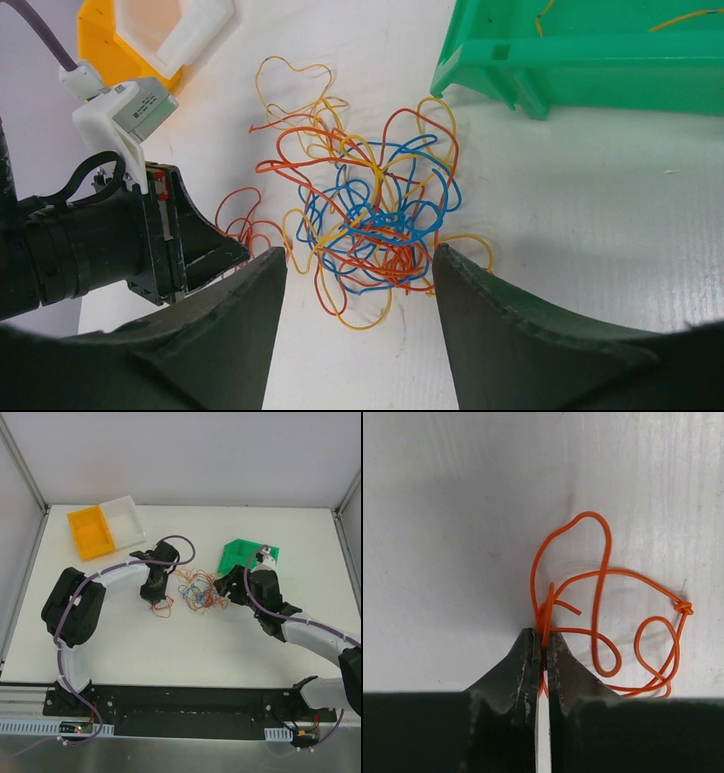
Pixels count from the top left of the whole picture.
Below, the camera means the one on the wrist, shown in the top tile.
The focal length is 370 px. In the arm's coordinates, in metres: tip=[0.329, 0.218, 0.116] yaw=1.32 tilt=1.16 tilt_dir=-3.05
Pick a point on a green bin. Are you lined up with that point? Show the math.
Green bin: at (598, 51)
Where the gripper would land if lowered straight down: (461, 257)
Error right in the picture ≈ 0.086 m
Error up in the picture ≈ 0.067 m
Picture right, in the arm's axes = (cos(yaw), sin(yaw)) = (cos(1.32), sin(1.32)) = (0.248, 0.969)
Picture up, in the arm's axes = (-sin(yaw), cos(yaw)) = (-0.969, 0.248)
Move = error right · picture right + error up · picture up = 0.086 · (0.248, 0.969) + 0.067 · (-0.969, 0.248) = (-0.044, 0.100) m
Target = tip + move = (0.329, 0.218) + (-0.044, 0.100) = (0.285, 0.318) m
Distance to move = √((-0.044)² + 0.100²) = 0.109 m
Lined up (within 0.02 m)? 0.109 ≥ 0.02, so no
